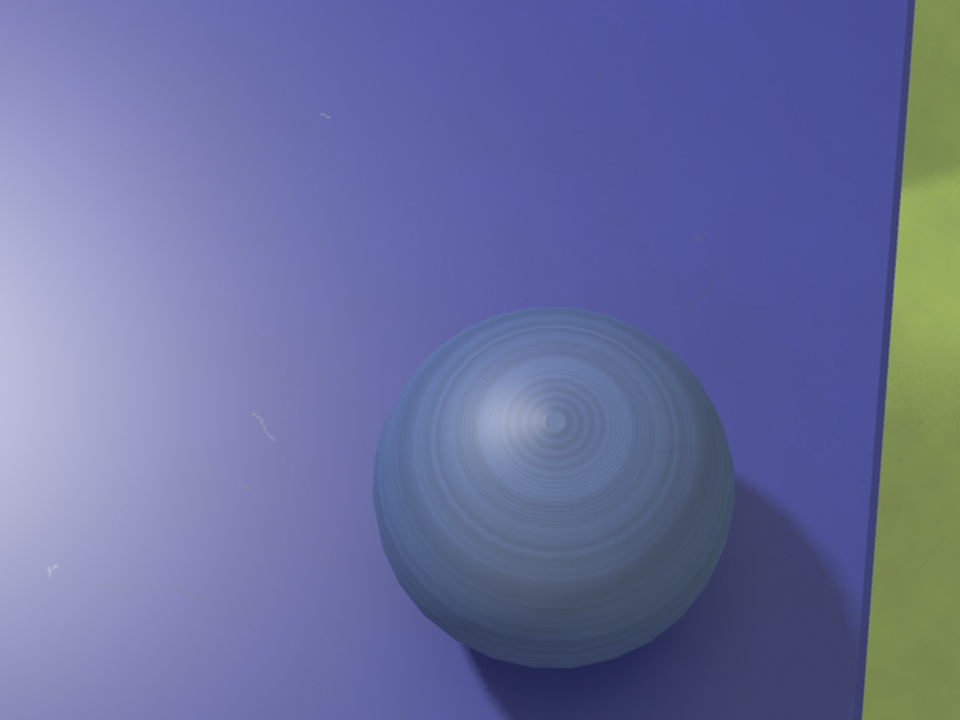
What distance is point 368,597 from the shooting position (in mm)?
380

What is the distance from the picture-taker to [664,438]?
326 millimetres

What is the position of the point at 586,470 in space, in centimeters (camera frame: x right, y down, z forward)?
(1.8, 1.9, 32.0)

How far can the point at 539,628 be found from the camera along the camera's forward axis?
328 mm

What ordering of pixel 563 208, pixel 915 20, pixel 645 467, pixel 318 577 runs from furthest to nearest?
pixel 915 20 → pixel 563 208 → pixel 318 577 → pixel 645 467

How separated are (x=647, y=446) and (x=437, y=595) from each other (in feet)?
0.15

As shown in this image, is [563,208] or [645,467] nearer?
[645,467]

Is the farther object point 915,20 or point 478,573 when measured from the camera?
point 915,20

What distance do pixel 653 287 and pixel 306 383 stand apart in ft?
0.25

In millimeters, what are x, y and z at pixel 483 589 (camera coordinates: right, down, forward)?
(1, 39, 326)

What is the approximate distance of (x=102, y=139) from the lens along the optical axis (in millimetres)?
422

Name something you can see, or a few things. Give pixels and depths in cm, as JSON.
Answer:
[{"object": "ball", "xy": [553, 487], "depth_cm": 31.9}]

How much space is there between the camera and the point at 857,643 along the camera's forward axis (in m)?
0.37

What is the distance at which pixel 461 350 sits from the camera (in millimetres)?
339

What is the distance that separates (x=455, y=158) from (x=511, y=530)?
0.400 feet

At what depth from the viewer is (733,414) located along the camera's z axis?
39.3 cm

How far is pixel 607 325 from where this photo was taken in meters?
0.34
